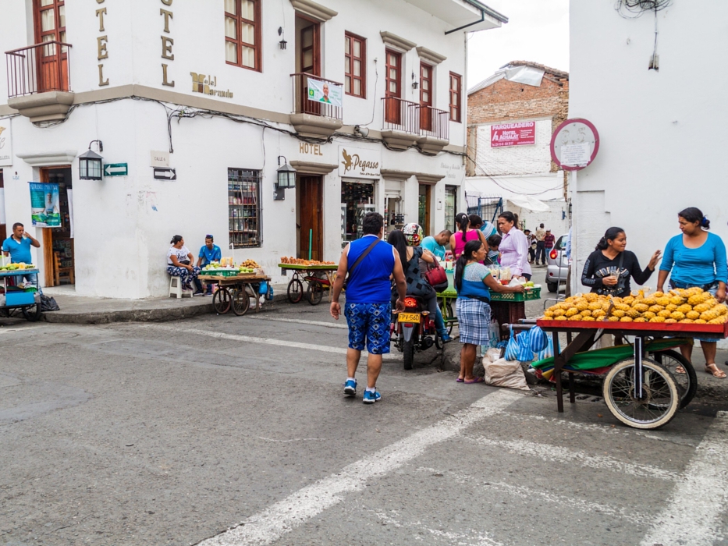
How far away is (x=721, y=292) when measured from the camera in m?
6.61

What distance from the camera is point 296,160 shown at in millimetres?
16246

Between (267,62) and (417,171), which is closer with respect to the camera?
(267,62)

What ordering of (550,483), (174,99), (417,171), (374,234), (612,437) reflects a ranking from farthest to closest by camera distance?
(417,171), (174,99), (374,234), (612,437), (550,483)

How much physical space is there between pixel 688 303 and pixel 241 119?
38.0 ft

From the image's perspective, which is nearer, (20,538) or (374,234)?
(20,538)

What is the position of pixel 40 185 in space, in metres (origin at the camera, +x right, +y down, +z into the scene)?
(-7.01, -1.90, 13.92)

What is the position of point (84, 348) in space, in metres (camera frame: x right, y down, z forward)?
(-3.82, 1.03, 8.79)

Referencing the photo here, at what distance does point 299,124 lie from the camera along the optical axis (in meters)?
16.0

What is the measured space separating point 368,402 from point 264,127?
10.7 m

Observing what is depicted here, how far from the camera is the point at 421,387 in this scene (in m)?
6.91

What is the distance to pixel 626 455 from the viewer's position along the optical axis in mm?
4702

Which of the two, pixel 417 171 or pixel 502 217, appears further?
pixel 417 171

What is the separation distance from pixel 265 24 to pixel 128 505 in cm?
1366

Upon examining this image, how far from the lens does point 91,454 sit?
4.71 m

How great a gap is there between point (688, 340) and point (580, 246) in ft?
10.8

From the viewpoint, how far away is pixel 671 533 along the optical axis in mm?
3501

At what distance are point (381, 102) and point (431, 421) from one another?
15.0m

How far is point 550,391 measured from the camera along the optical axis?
6721 mm

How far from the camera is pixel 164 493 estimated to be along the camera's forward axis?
4.03m

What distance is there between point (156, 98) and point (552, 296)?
409 inches

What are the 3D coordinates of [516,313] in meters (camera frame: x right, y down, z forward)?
(1.89, 0.50, 7.89)

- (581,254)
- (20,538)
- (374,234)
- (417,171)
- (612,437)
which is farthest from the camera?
(417,171)
